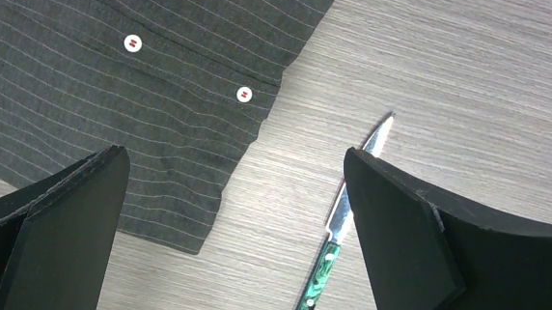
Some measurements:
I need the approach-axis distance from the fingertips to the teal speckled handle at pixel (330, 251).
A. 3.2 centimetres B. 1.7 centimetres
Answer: A. 3.2 centimetres
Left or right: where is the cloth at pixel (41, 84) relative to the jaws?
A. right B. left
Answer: B. left
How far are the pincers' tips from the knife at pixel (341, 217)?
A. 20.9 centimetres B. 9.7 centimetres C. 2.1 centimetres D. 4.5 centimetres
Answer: A. 20.9 centimetres
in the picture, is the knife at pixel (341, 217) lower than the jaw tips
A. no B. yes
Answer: B. yes
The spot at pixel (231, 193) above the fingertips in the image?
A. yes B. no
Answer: B. no
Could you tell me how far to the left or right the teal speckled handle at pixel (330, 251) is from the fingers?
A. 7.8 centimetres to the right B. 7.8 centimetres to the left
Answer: A. 7.8 centimetres to the right
